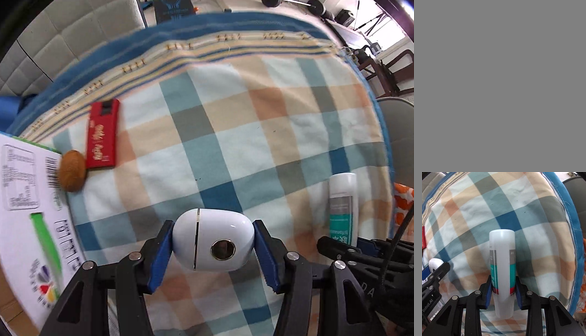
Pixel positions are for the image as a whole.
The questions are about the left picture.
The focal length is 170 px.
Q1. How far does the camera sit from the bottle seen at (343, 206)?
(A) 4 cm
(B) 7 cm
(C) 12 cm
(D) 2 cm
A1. (C) 12 cm

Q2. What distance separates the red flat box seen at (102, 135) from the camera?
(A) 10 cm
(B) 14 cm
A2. (B) 14 cm

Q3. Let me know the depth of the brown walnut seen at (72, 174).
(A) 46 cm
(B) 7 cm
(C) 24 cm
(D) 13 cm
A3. (D) 13 cm

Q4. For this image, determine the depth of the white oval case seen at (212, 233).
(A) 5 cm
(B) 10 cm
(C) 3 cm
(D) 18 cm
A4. (B) 10 cm

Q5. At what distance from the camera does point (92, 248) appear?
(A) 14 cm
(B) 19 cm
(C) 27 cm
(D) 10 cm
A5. (A) 14 cm

